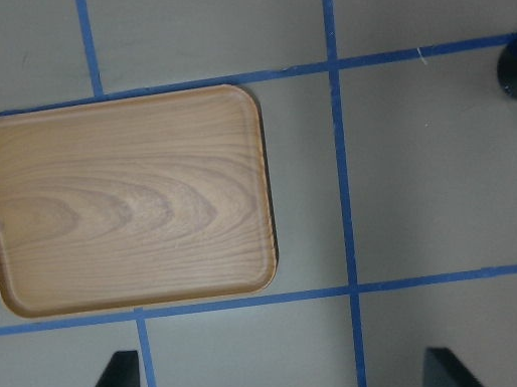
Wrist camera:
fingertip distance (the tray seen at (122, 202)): 37 centimetres
